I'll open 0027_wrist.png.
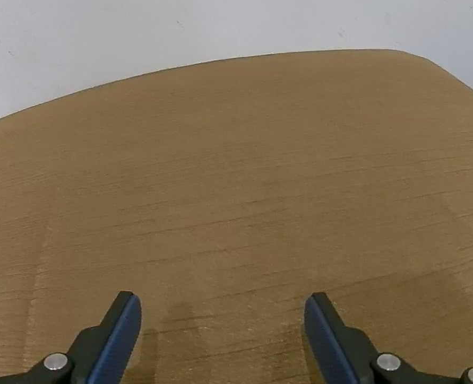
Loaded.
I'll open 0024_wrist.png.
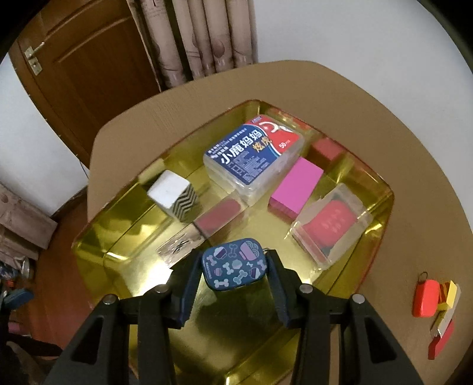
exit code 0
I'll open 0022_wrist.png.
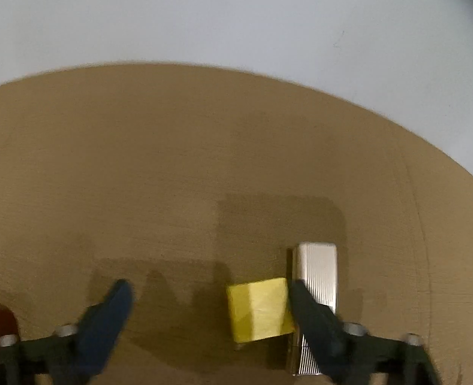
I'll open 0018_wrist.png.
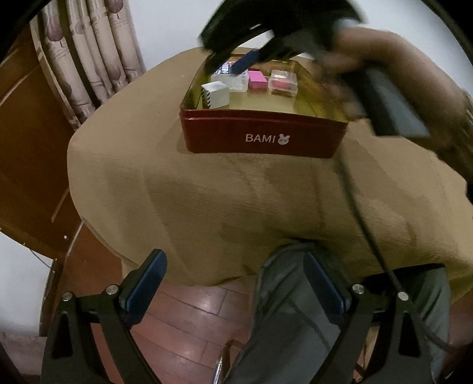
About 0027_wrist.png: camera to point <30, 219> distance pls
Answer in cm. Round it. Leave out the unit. 22
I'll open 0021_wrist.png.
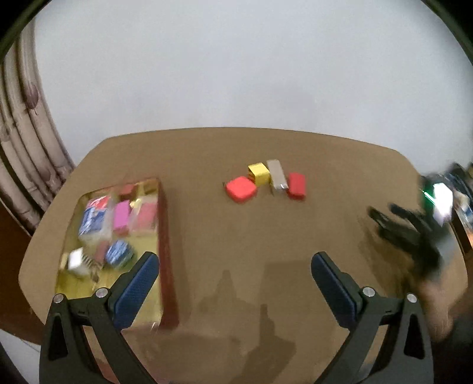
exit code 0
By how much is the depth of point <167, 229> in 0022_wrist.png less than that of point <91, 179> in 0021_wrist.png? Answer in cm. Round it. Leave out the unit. 21
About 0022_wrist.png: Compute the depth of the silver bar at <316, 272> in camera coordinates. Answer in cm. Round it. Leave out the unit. 14
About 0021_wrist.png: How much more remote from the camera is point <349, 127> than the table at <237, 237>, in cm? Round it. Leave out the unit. 24
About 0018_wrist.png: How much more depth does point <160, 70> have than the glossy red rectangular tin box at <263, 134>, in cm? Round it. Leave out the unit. 19
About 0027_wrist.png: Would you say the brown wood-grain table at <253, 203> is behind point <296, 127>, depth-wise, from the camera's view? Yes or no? No
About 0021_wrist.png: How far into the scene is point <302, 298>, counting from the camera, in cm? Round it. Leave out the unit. 20
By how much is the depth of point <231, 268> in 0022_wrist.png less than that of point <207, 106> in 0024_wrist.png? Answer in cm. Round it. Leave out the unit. 11
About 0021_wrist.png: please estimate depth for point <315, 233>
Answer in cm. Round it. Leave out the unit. 28
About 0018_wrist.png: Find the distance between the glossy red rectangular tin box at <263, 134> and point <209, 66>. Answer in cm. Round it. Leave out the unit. 11
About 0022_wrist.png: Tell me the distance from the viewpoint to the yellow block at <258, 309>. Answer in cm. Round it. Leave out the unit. 11
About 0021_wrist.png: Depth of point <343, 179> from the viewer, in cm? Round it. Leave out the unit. 38
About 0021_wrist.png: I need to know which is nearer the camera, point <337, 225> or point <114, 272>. point <114, 272>
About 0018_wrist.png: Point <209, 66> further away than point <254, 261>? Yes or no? No
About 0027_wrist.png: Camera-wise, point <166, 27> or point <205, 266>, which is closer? point <205, 266>
